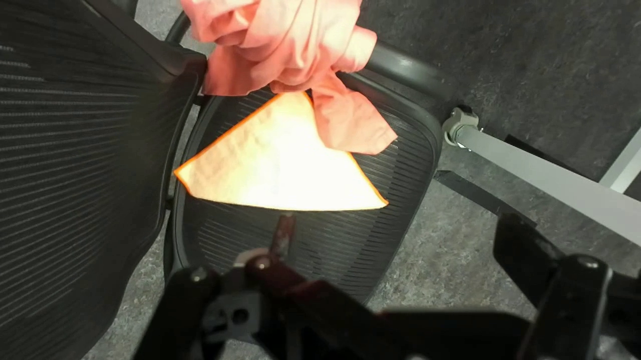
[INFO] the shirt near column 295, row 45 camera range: 13.5 inches
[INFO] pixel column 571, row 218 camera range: 47.2 inches
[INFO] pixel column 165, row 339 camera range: 3.3 inches
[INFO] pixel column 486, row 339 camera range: 3.4 inches
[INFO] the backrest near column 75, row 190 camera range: 15.0 inches
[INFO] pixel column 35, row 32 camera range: 10.1 inches
